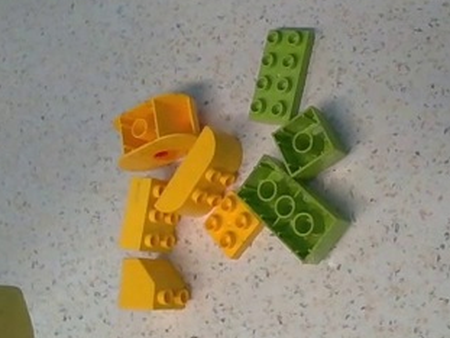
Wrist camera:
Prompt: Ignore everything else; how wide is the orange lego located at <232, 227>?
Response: 2.9 cm

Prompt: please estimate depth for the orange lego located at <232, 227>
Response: 35.9 cm

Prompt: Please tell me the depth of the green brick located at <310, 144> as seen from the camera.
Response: 34.7 cm

